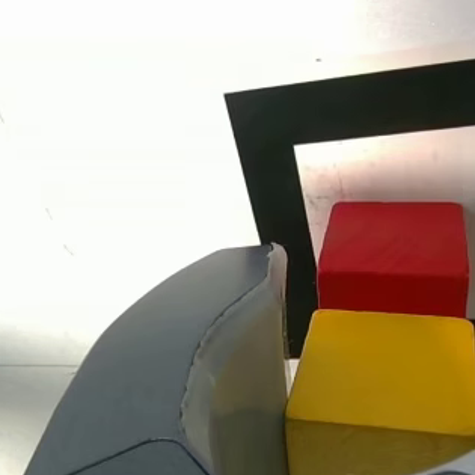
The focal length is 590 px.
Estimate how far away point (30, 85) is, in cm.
18.5
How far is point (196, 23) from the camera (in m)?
0.163
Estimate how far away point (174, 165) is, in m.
0.192
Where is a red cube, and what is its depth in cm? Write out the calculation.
Position in the image: (394, 255)
Endpoints: (321, 251), (468, 261)
Span in the image = √((468 - 321)² + (261 - 251)²) = 147 px
True span ≈ 4.0 cm
Distance = focal length × true span / span in the image = 590 × 4.0 / 147 = 16.1 cm
